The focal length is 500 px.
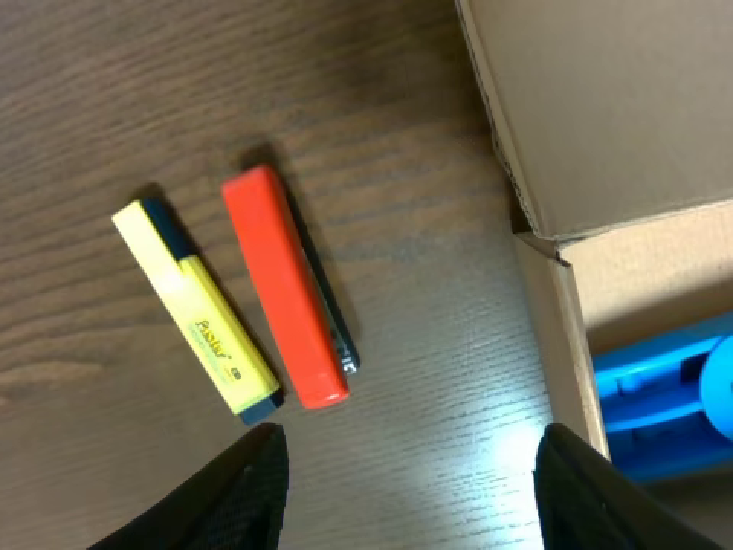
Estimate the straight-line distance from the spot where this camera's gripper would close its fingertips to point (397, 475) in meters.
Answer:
0.163

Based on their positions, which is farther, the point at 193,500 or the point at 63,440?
the point at 63,440

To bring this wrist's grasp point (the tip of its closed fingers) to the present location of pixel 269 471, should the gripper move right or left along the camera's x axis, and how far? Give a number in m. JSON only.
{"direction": "left", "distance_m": 0.024}

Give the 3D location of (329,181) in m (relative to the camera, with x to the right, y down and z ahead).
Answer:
(-0.017, -0.043, 0.229)

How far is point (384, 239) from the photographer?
0.228 m

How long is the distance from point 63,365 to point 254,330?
0.351ft

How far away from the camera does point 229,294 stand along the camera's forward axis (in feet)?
0.807

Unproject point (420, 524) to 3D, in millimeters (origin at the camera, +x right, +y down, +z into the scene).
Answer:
(27, 125, 246)

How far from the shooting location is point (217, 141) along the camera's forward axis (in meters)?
0.236

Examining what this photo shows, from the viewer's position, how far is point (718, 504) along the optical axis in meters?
0.198

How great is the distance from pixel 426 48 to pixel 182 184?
0.129 metres

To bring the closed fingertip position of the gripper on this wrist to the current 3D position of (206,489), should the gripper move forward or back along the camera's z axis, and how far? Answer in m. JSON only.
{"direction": "back", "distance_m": 0.025}

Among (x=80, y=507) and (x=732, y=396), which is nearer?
(x=732, y=396)

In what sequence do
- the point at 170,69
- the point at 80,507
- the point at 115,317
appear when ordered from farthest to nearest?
the point at 80,507
the point at 115,317
the point at 170,69

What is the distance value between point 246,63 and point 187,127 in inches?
1.61

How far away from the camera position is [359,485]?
0.816 feet

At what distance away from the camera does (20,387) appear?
0.276 meters

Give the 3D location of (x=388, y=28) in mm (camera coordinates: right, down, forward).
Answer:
(10, -107, 215)

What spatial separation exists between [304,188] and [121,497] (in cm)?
19.4

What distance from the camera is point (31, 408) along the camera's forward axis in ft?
0.907

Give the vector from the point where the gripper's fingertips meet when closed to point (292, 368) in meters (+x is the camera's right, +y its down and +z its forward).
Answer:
(-0.037, 0.005, 0.115)

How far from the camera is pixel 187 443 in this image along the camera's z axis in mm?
263

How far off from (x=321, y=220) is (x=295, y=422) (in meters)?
0.101

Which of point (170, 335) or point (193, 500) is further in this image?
point (170, 335)

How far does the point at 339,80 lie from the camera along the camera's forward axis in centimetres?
22.2

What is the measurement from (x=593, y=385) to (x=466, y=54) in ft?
0.504

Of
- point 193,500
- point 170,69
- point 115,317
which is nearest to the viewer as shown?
point 193,500
